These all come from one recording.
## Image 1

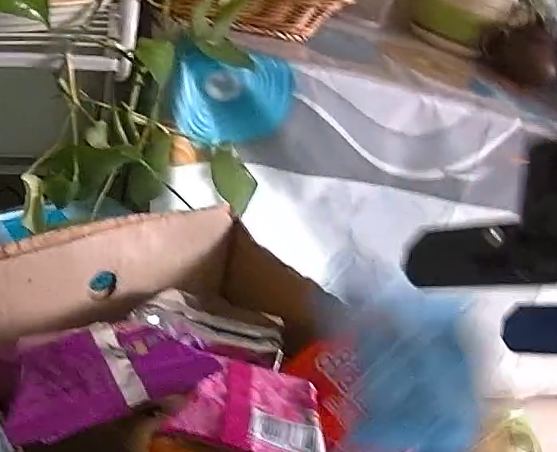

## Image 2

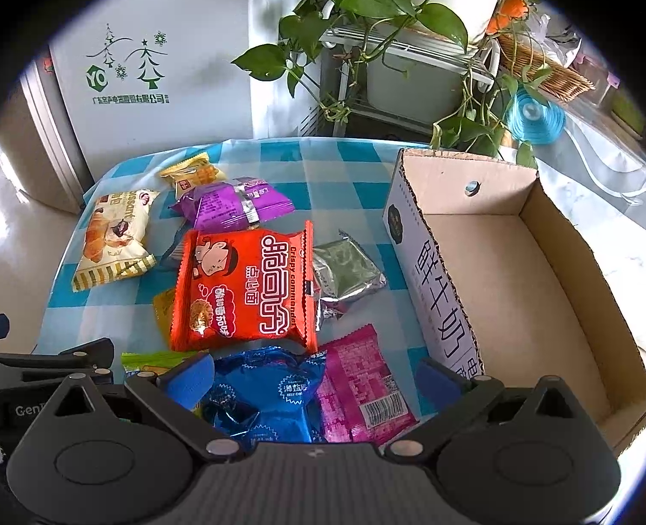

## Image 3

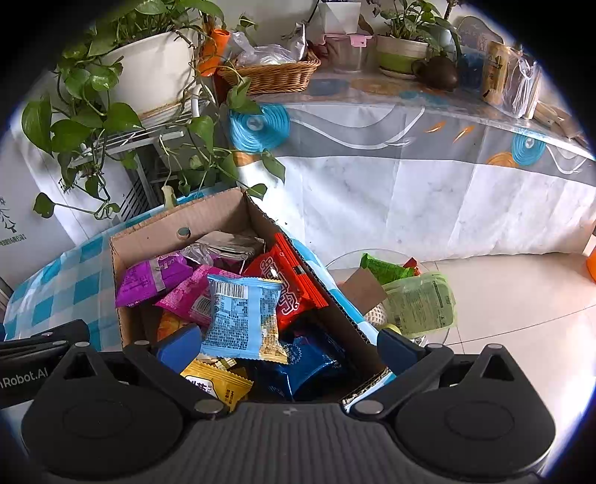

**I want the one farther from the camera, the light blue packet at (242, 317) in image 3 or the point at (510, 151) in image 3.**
the point at (510, 151) in image 3

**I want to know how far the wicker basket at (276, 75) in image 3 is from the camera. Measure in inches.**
16.3 inches

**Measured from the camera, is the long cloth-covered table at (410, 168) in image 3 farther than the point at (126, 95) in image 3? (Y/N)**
Y

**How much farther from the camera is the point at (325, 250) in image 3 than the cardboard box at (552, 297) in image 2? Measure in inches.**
14.4 inches

